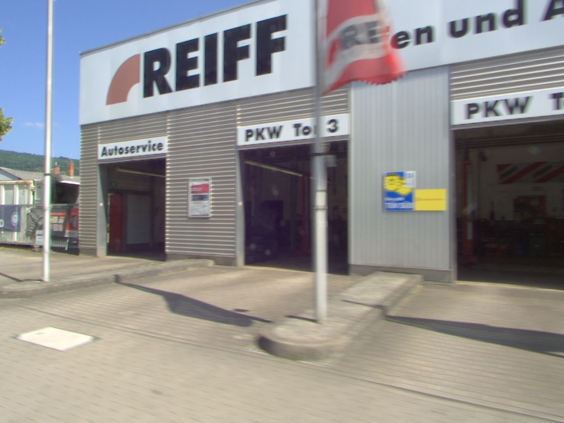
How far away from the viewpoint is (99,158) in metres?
13.4

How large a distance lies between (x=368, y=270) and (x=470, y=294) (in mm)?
2169

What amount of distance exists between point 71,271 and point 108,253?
5.47 m

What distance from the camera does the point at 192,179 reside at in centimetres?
1174

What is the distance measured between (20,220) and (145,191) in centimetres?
495

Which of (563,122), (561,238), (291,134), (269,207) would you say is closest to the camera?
(563,122)

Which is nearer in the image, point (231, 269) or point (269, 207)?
point (231, 269)

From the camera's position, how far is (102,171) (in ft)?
44.7

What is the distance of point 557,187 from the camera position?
1615 centimetres

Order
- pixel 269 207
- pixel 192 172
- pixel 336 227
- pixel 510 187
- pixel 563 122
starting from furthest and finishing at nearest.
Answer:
pixel 269 207
pixel 336 227
pixel 510 187
pixel 192 172
pixel 563 122

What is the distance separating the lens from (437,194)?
8.99 m

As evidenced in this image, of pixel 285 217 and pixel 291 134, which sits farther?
pixel 285 217

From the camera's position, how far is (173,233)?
39.3 ft

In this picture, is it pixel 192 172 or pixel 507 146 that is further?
pixel 507 146

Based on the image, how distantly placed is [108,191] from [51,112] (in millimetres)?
6883

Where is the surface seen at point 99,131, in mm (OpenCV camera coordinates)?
(-6022, -2547, 13439)

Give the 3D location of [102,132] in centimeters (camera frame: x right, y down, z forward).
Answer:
(-593, -249, 1340)

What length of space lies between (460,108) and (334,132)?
2.57m

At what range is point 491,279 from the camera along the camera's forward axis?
9863mm

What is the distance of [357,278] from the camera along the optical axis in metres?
9.47

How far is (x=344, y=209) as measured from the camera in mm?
19348

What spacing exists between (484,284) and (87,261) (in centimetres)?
1027

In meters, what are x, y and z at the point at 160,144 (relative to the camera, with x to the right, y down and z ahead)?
(-3.60, -1.89, 12.18)
